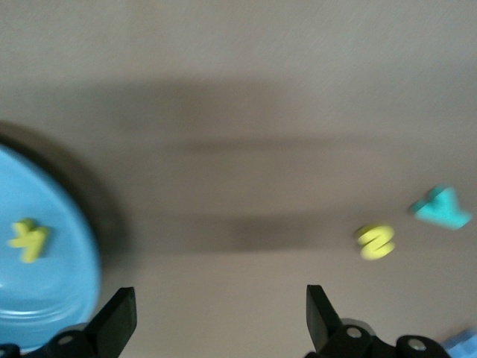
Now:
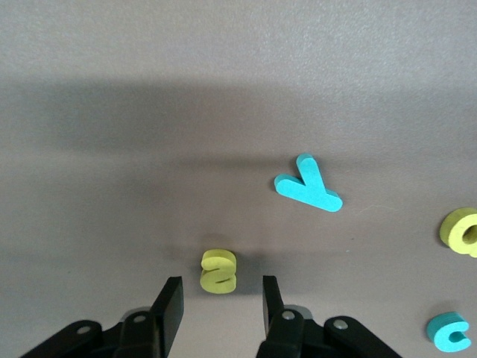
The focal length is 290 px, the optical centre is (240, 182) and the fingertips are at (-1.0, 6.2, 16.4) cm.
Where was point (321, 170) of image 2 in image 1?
[457, 196]
